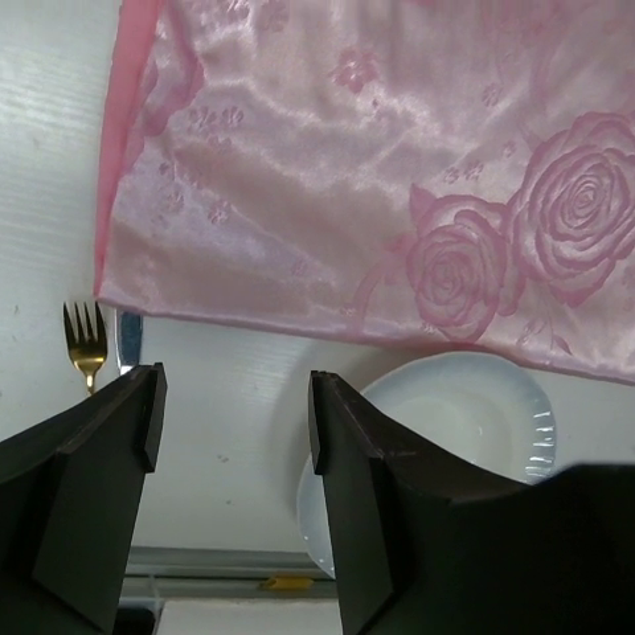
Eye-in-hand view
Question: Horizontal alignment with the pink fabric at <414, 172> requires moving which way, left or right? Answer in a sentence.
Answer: The lateral correction needed for the pink fabric at <414, 172> is to the right.

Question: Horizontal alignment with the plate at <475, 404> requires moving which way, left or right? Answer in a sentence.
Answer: The lateral correction needed for the plate at <475, 404> is to the right.

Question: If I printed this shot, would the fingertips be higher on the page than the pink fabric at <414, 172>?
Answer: No.

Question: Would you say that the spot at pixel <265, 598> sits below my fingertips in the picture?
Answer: Yes.

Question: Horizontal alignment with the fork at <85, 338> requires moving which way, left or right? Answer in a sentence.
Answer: The lateral correction needed for the fork at <85, 338> is to the left.

